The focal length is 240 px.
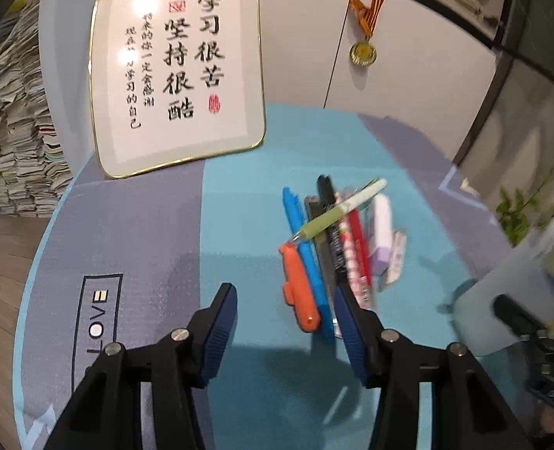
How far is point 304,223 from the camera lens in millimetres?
199

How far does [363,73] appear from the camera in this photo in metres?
0.48

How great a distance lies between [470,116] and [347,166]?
69.2 cm

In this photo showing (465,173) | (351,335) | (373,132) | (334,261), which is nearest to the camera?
(351,335)

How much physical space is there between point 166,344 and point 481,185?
1011 millimetres

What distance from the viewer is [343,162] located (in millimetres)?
276

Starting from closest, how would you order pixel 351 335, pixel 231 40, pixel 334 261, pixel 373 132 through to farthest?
pixel 351 335 < pixel 334 261 < pixel 231 40 < pixel 373 132

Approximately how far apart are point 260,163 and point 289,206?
0.07 meters

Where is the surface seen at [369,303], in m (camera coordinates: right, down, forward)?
(0.065, 0.055, 0.152)

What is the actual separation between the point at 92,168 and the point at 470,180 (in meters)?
1.08

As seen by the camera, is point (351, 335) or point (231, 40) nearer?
point (351, 335)

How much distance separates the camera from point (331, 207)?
208 mm

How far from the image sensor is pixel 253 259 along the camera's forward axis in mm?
176

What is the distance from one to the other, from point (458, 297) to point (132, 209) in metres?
0.31

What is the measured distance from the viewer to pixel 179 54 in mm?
187

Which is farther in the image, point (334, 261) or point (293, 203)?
point (293, 203)

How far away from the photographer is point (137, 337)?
4.88 inches

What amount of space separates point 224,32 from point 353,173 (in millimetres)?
223

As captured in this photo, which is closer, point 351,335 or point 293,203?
point 351,335

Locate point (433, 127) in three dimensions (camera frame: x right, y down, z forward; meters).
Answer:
(0.493, -0.314, 0.592)

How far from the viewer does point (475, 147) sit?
0.63 m

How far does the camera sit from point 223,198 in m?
0.21

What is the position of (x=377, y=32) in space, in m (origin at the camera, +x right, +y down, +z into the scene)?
(0.230, -0.460, 0.391)
